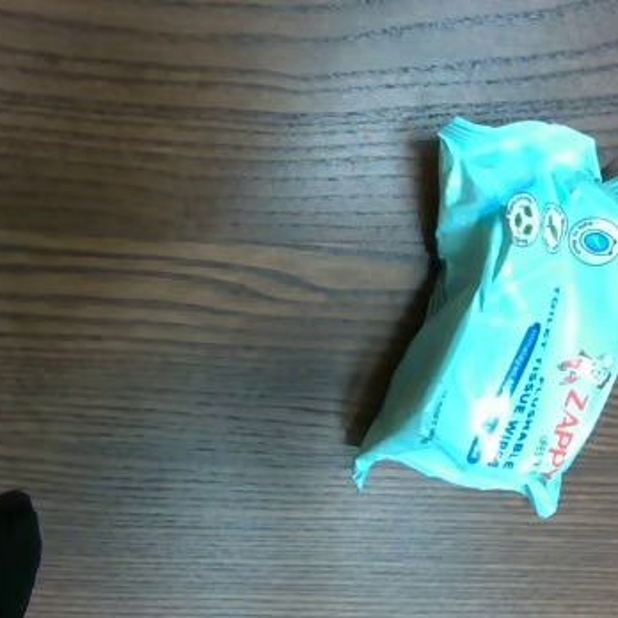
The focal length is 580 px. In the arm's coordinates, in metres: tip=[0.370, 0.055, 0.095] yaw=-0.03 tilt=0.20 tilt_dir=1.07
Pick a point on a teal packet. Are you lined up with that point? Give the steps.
Teal packet: pixel (554, 238)
Spot straight below the gripper: (300, 335)
Gap right in the picture ≈ 0.069 m
Gap up in the picture ≈ 0.037 m
Picture right, in the arm's axes = (cos(yaw), sin(yaw)) = (cos(-0.03), sin(-0.03)) = (1.000, -0.030)
Picture up, in the arm's axes = (-sin(yaw), cos(yaw)) = (0.030, 1.000)
Move = gap right × picture right + gap up × picture up = 0.069 × (1.000, -0.030) + 0.037 × (0.030, 1.000) = (0.070, 0.035) m
Target = tip + move = (0.370, 0.055) + (0.070, 0.035) = (0.440, 0.090) m
Distance to move = √(0.070² + 0.035²) = 0.078 m
Lined up (within 0.02 m)? 0.078 ≥ 0.02, so no
